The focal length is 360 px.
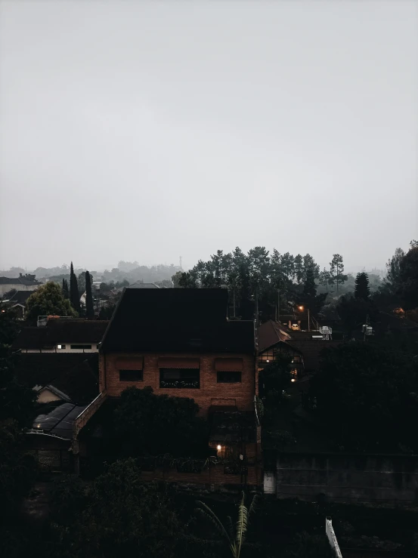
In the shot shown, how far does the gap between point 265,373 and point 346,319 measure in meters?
32.1

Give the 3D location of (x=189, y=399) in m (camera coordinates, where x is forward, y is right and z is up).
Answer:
(23.59, -1.29, -7.90)

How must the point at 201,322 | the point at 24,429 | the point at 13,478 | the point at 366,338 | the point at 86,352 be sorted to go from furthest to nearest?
the point at 366,338, the point at 86,352, the point at 201,322, the point at 24,429, the point at 13,478

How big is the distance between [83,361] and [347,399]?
21876 millimetres

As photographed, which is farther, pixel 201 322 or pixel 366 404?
pixel 201 322

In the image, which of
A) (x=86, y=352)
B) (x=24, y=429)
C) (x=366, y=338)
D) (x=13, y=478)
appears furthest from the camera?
(x=366, y=338)

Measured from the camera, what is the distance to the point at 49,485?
1998 centimetres

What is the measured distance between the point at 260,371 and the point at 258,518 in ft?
57.6

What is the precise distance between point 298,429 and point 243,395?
5.68 meters

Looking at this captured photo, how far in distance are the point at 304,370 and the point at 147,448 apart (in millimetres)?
23129

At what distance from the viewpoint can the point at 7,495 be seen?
1564 cm

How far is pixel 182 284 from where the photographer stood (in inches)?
2936

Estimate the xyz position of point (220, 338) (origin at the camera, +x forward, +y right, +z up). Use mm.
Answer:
(25531, 806, -4245)

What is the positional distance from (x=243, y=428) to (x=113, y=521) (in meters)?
9.69

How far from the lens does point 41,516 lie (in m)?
17.1

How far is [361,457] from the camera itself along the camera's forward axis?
18.6m

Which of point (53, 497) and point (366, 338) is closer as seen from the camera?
point (53, 497)

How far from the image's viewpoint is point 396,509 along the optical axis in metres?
18.7

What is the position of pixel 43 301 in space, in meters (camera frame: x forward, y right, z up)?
(54.31, -25.03, -3.43)

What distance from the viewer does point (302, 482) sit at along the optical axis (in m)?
19.0

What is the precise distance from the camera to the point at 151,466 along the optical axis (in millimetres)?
19500

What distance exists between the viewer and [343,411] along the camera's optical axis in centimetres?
2273

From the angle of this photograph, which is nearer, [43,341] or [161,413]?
[161,413]
